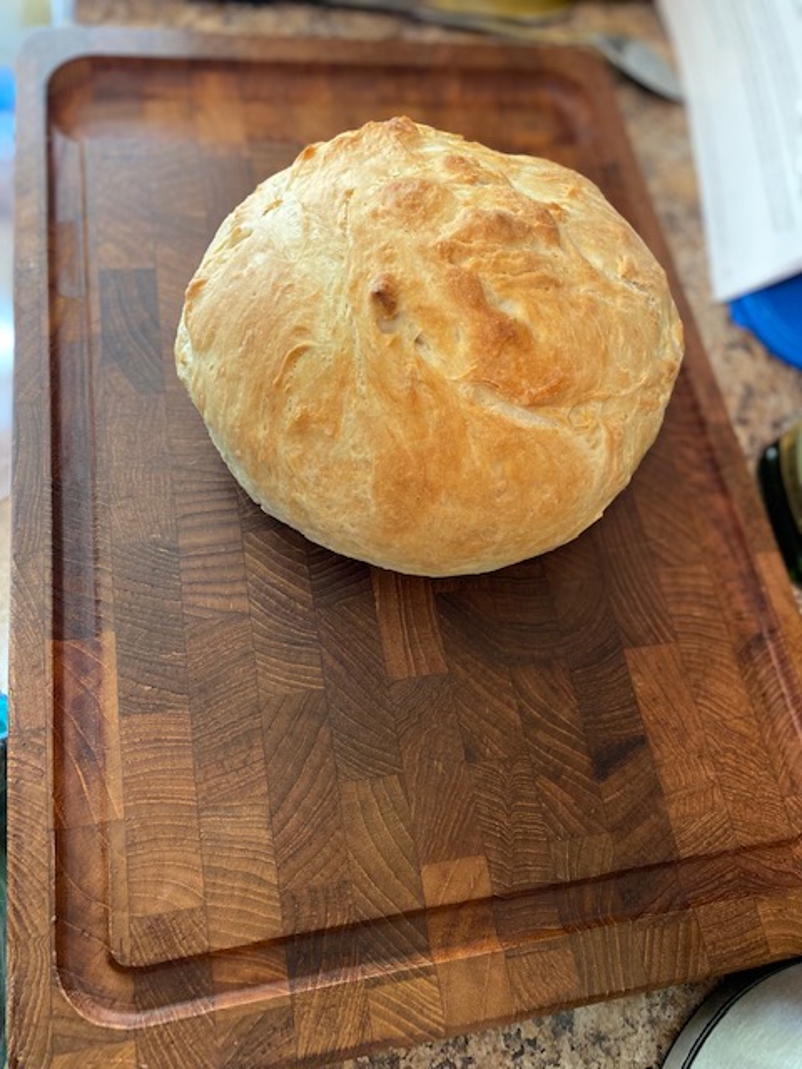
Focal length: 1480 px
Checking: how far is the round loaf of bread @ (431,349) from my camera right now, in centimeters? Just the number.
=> 60.8
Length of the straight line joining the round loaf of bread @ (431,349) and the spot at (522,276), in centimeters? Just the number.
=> 4.9
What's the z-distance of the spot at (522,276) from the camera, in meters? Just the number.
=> 0.612
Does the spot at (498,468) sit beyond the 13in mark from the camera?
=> yes
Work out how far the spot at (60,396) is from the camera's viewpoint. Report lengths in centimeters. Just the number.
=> 68.3
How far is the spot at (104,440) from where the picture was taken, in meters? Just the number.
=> 0.678
